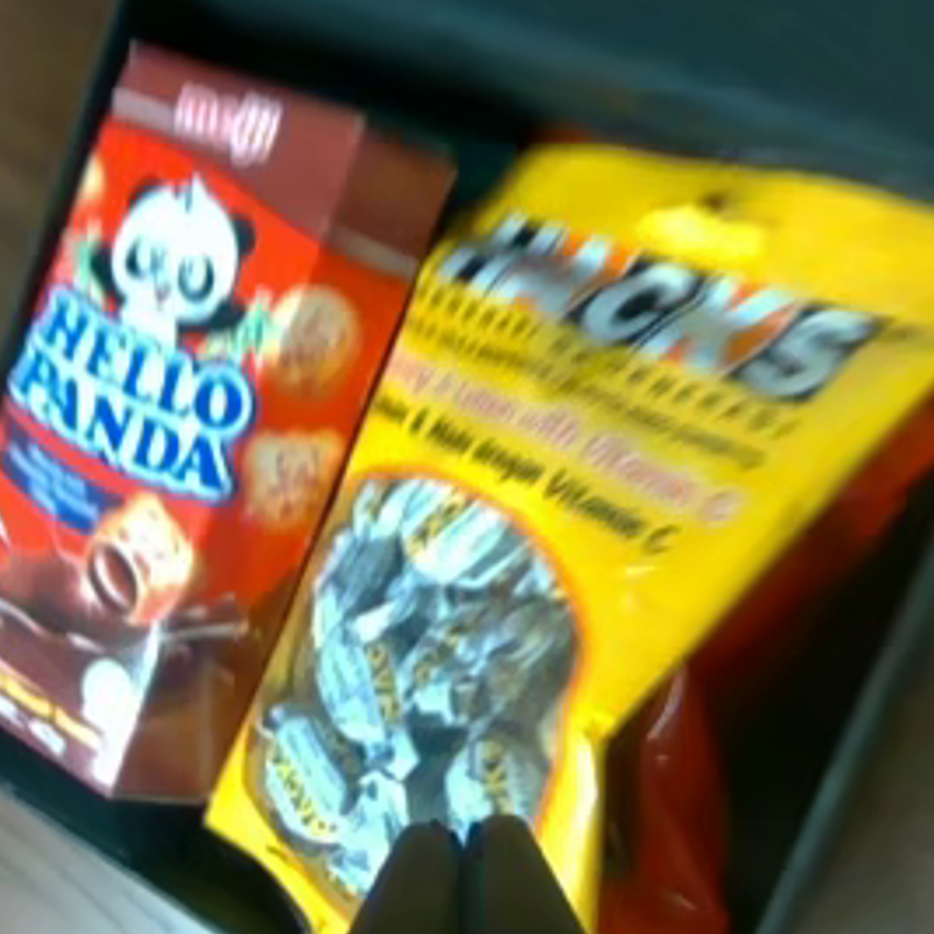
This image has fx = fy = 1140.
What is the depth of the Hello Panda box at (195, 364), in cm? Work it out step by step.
True size ≈ 14.1 cm
Endpoints: (49, 757), (297, 95)
Size in pixels = sqrt((297 - 49)^2 + (757 - 95)^2) = 707 px
Distance from the camera = focal length * true size / size in pixels = 1140 * 14.1 / 707 = 22.7 cm
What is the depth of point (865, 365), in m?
0.182
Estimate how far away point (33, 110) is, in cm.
34.6
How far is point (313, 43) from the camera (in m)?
0.239
